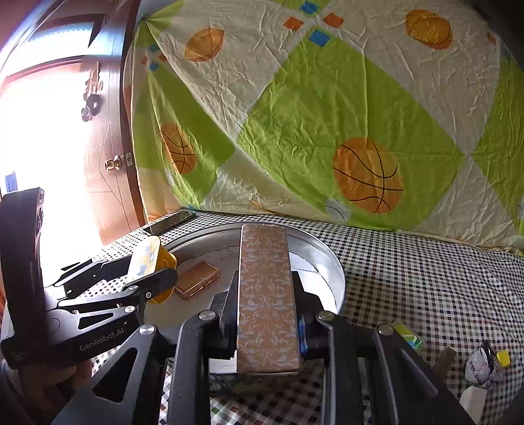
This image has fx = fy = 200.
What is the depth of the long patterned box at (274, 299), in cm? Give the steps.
True size ≈ 2.4 cm
Edge pixels: (238, 299), (295, 299)
Size in the image = 295 - 238 = 57 px
Distance = focal length · true size / size in the image = 200 · 2.4 / 57 = 8.4 cm
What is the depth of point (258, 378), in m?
0.12
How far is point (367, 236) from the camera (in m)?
0.41
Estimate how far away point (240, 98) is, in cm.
40.1
